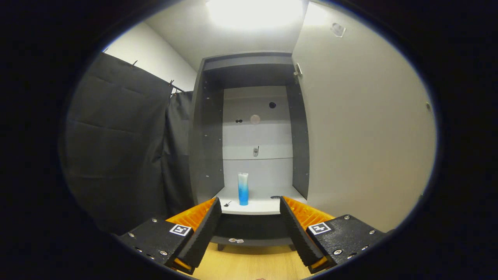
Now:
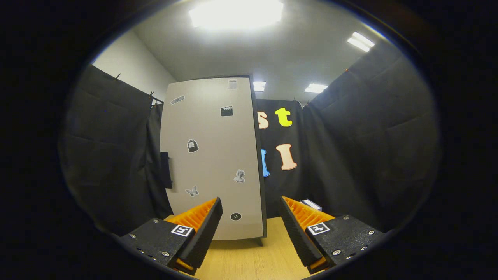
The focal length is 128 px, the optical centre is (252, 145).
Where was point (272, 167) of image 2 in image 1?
hidden
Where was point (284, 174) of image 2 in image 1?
hidden
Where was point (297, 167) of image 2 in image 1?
hidden
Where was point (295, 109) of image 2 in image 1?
hidden
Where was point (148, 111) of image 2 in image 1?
[167, 99]
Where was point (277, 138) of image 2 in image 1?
hidden
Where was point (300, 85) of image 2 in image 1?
hidden
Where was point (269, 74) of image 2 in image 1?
hidden
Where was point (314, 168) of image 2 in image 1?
hidden
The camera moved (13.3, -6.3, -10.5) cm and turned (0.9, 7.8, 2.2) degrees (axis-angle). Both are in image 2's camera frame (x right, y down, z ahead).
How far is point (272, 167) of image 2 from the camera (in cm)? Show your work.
In image 1: hidden, so can't triangulate
Depth by eye ~ 114.3 cm
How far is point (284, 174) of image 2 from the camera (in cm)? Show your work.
In image 1: hidden, so can't triangulate
Depth by eye ~ 111.8 cm
